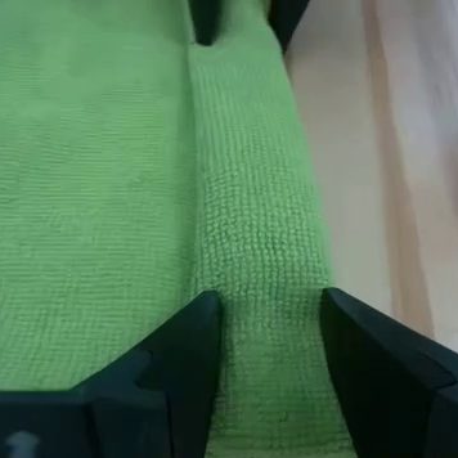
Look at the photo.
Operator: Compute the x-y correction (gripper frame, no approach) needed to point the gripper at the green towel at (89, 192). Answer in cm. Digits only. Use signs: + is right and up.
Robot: -5.8, 2.1
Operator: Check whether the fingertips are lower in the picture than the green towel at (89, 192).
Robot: yes
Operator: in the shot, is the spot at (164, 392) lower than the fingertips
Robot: yes
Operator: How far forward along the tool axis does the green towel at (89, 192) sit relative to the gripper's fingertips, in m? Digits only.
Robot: 0.043
